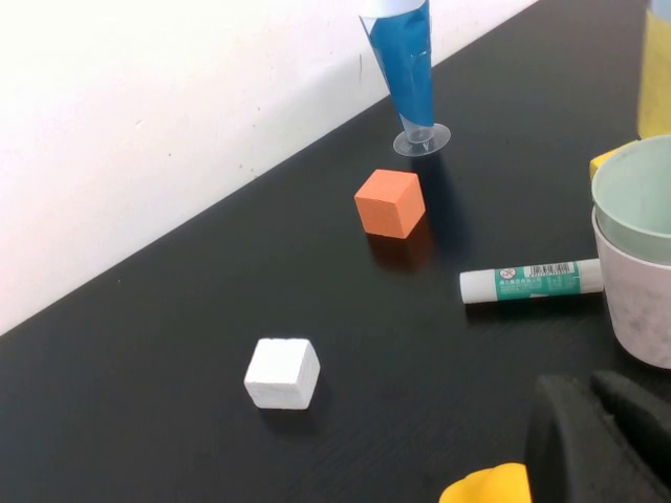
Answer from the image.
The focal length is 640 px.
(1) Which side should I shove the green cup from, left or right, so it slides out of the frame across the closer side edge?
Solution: left
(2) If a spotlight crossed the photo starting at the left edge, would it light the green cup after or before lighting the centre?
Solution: after
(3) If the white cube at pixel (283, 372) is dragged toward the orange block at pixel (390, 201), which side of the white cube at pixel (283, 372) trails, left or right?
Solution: left
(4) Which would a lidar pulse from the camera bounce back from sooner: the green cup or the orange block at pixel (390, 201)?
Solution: the green cup
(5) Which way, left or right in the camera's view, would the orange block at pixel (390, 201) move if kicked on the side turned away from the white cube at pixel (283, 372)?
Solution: left
